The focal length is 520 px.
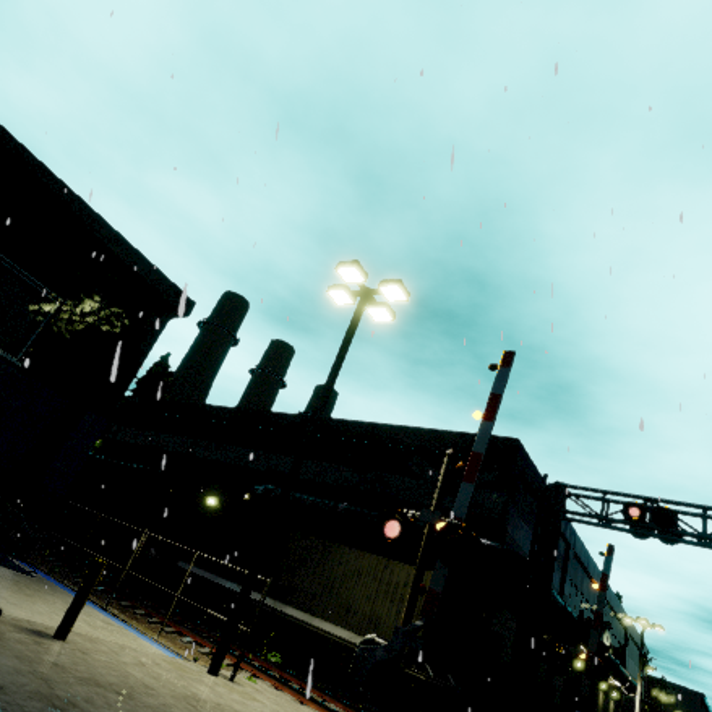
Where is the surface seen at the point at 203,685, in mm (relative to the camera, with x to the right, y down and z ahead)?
(-2711, 5764, 9107)

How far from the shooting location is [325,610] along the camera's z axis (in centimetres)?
1725

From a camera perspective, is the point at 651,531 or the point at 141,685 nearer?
the point at 141,685

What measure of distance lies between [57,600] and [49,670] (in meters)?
6.72

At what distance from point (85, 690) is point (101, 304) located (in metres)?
15.3

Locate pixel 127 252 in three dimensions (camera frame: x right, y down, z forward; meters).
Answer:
(-8.42, -3.81, 18.38)

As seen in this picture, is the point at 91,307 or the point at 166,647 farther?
the point at 91,307

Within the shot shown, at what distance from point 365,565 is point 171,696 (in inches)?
421

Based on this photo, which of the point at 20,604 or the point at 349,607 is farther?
the point at 349,607

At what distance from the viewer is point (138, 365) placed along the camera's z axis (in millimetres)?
19389

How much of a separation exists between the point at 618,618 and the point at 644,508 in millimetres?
30849

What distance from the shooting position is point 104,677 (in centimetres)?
689

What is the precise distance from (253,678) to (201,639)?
93.8 inches

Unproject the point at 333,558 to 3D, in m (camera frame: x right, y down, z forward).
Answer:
(-0.87, 7.01, 18.18)

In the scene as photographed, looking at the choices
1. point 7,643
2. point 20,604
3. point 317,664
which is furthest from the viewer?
point 317,664

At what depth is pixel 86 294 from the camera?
715 inches

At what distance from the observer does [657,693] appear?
73.8 metres

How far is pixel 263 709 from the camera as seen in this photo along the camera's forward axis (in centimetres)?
931

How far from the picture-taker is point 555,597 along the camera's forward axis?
22587 mm

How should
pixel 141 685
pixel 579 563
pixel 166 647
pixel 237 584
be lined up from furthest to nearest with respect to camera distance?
pixel 579 563
pixel 237 584
pixel 166 647
pixel 141 685

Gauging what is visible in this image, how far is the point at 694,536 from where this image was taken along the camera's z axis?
16.5m

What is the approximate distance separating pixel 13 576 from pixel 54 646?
668 centimetres

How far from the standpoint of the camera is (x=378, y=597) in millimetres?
16668
